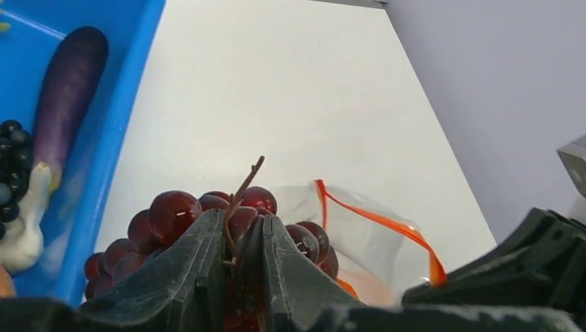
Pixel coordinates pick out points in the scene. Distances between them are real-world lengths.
Straight-line distance, the point at (326, 2) to the point at (485, 233): 52 centimetres.
Looking through the camera, the point at (268, 174) is about 57 centimetres away.
Weighing the point at (284, 299) against the point at (333, 80) for camera distance, the nearer is the point at (284, 299).
Along the camera's viewing axis, the point at (373, 9) is 90 centimetres out.
The point at (326, 2) sits 84 centimetres from the camera.
